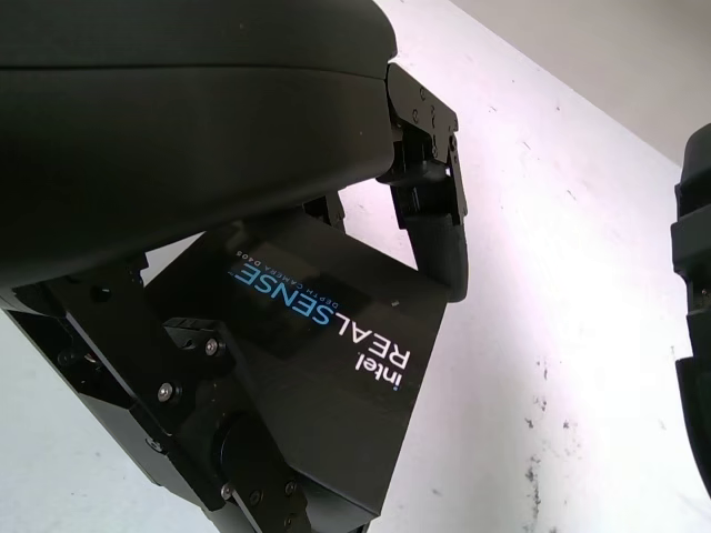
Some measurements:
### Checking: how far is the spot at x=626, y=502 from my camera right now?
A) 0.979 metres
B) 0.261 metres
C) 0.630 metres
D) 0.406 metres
B

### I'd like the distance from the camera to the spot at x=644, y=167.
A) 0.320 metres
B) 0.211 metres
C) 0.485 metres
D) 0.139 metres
C

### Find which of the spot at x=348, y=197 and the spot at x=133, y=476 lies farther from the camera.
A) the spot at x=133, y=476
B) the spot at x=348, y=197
B

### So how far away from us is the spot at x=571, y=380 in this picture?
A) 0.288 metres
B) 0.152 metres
A

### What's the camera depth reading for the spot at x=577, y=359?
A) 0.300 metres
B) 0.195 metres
A

